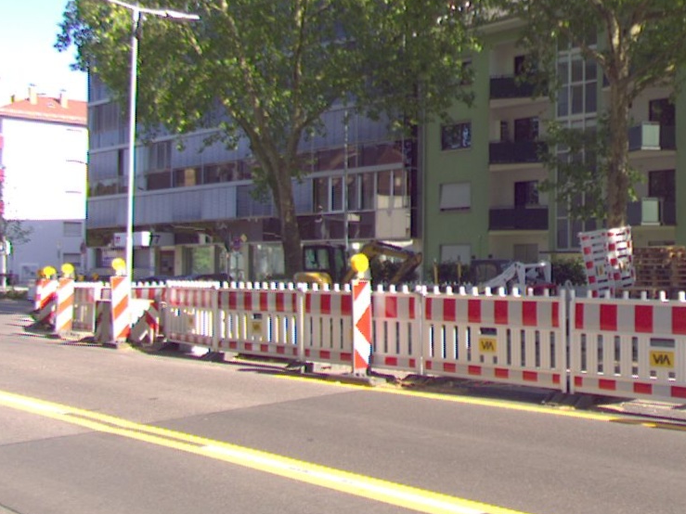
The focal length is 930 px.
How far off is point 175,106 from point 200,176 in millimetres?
17098

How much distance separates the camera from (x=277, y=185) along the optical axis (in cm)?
3823

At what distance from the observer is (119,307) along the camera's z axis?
55.0 feet

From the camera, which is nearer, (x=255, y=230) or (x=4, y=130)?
(x=255, y=230)

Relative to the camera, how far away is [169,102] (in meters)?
41.1

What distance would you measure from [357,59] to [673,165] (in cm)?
1275

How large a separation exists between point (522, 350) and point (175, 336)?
10987 millimetres

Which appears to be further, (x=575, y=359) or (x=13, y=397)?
(x=575, y=359)

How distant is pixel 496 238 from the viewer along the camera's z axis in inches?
1606

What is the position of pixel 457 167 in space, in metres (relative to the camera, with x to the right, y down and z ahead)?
(5.26, -3.98, 42.07)

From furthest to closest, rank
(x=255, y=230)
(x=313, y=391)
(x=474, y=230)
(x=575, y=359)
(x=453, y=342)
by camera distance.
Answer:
1. (x=255, y=230)
2. (x=474, y=230)
3. (x=453, y=342)
4. (x=575, y=359)
5. (x=313, y=391)

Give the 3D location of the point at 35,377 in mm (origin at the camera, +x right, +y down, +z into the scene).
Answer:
(-3869, 1505, 12937)

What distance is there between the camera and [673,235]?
3427cm

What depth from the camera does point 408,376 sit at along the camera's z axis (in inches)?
439

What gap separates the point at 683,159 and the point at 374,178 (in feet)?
56.5

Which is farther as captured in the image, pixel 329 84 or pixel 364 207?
pixel 364 207

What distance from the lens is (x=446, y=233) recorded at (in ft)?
140

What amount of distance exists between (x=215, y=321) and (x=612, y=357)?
1091 centimetres

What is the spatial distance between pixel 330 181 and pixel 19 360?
3386 cm

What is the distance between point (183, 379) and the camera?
39.8ft

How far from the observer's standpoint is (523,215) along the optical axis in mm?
38420

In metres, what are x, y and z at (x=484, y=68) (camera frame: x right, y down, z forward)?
(6.32, -8.20, 40.83)

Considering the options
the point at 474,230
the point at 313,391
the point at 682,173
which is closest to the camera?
the point at 313,391
